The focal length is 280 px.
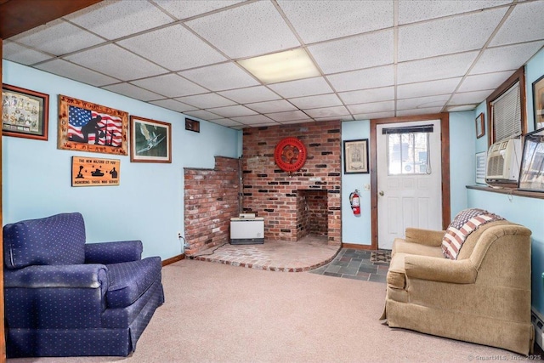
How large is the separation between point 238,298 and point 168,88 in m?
2.44

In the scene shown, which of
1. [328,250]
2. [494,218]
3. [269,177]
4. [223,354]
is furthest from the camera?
[269,177]

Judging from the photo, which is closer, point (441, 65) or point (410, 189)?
point (441, 65)

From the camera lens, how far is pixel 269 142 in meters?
5.45

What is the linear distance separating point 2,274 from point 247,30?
7.03 feet

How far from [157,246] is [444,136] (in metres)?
4.65

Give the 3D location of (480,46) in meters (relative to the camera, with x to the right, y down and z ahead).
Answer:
(1.66, -1.07, 2.22)

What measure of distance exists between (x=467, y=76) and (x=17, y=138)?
4316 millimetres

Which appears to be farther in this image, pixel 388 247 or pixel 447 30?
pixel 388 247

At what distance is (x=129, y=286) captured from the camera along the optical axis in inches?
80.8

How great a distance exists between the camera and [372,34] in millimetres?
2041

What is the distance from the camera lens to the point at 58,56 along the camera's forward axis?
238 cm

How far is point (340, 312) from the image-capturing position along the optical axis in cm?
259

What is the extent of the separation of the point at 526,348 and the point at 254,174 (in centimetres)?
442

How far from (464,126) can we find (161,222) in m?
4.79

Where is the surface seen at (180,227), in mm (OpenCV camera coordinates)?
(-1402, 704, 4293)

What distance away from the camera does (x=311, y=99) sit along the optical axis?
365 cm

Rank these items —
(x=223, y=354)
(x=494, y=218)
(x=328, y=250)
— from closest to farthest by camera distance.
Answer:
(x=223, y=354), (x=494, y=218), (x=328, y=250)

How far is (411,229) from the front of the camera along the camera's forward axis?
3.38m

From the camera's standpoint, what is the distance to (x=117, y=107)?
3387 millimetres

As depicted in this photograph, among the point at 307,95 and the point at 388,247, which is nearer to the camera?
the point at 307,95

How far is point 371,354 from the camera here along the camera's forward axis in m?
1.97

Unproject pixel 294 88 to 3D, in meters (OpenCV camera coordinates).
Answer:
(0.26, -1.06, 3.21)
